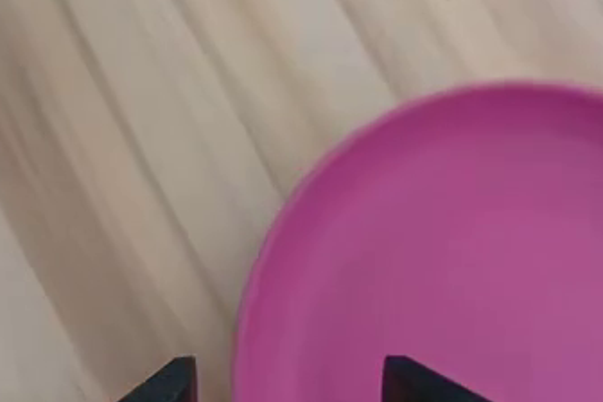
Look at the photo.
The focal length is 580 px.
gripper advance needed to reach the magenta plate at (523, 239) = 104 millimetres
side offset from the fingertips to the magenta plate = right: 90 millimetres
